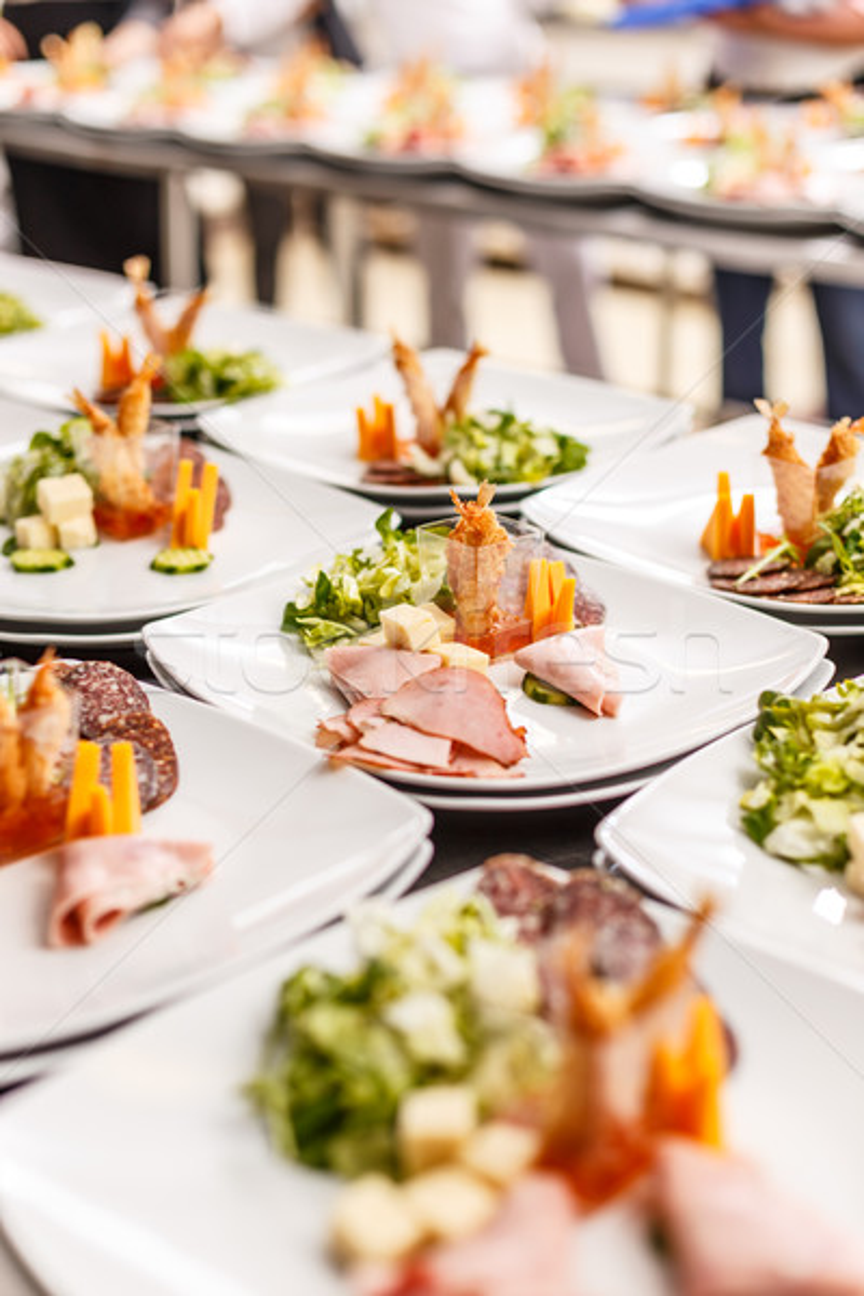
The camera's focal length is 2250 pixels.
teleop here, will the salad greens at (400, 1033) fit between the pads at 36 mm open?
no
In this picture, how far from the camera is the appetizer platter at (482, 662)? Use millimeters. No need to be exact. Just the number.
995
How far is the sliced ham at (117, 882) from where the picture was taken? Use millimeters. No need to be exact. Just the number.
845
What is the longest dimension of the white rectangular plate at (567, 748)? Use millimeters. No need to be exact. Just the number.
294
